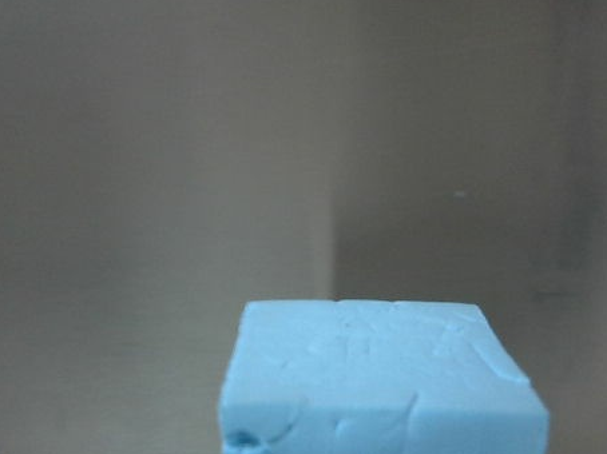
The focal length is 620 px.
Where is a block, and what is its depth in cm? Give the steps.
Position in the image: (384, 423)
Opposite edges: (223, 445), (544, 445)
Span in the image = 544 - 223 = 321 px
Actual span: about 6.1 cm
Depth = focal length * actual span / span in the image = 620 * 6.1 / 321 = 11.8 cm
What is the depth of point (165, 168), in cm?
20.9
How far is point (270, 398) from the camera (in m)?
0.117
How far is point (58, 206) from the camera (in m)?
0.214
